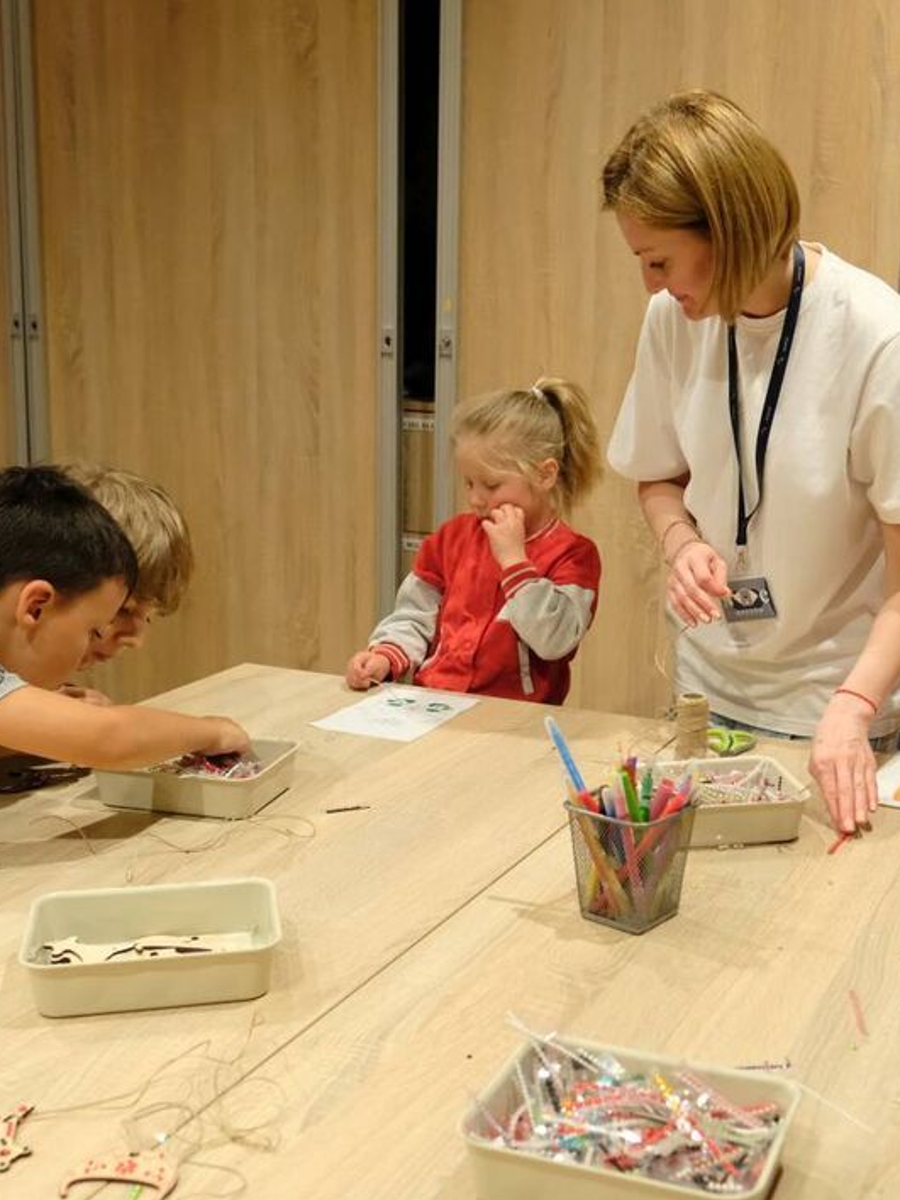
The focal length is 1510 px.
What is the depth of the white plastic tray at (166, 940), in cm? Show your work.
Edges: (20, 959), (282, 936)
Physical size ≈ 24.0 cm
Size in pixels = √((282 - 20)² + (959 - 936)²) = 263 px
Distance from the camera = focal length × physical size / size in pixels = 1510 × 24.0 / 263 = 137.8 cm
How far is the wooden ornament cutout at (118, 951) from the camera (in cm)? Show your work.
Edges: (41, 951), (217, 948)
Physical size ≈ 15.9 cm
Size in pixels = √((217 - 41)² + (951 - 948)²) = 176 px
Distance from the camera = focal length × physical size / size in pixels = 1510 × 15.9 / 176 = 136.4 cm
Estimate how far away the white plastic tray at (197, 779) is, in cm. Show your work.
Edges: (95, 798), (294, 757)
Physical size ≈ 24.2 cm
Size in pixels = √((294 - 95)² + (798 - 757)²) = 203 px
Distance from the camera = focal length × physical size / size in pixels = 1510 × 24.2 / 203 = 180.0 cm
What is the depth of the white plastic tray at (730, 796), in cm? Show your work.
Edges: (654, 760), (797, 837)
Physical size ≈ 18.8 cm
Size in pixels = √((797 - 654)² + (837 - 760)²) = 162 px
Distance from the camera = focal length × physical size / size in pixels = 1510 × 18.8 / 162 = 175.2 cm
